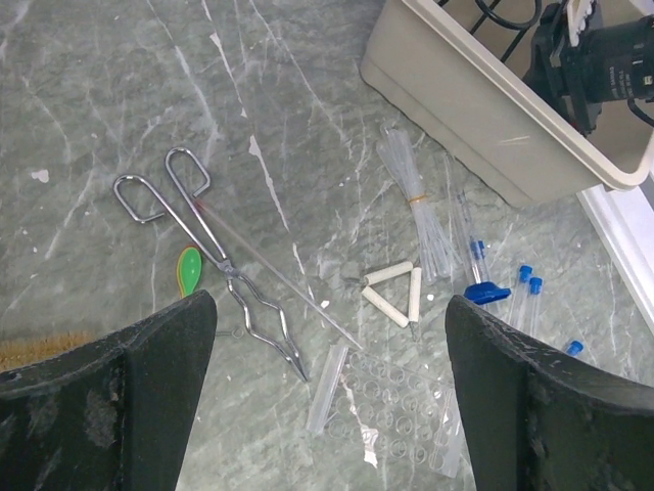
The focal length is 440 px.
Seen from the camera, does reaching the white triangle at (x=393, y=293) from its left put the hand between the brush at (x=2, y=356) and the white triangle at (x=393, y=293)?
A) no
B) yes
B) yes
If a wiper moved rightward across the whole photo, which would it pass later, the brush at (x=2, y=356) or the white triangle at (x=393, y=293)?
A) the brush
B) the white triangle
B) the white triangle
